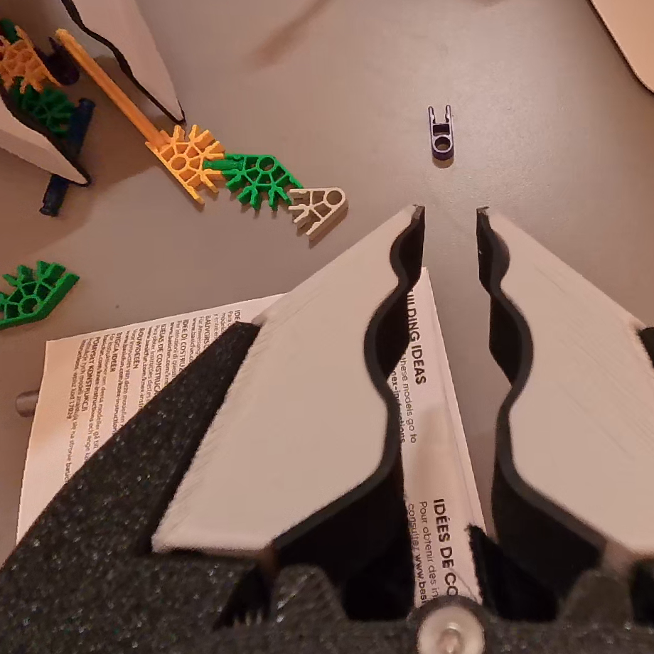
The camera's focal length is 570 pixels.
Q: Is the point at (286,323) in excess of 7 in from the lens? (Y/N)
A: N
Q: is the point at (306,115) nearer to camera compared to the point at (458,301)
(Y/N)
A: N
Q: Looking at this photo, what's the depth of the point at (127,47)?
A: Roughly 9.2 in.
